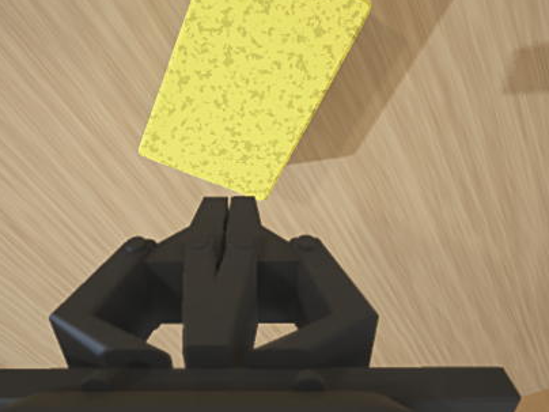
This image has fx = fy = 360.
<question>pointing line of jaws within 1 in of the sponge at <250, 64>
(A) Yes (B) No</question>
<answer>B</answer>
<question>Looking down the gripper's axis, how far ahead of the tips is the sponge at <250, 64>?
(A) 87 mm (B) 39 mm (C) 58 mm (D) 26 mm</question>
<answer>C</answer>
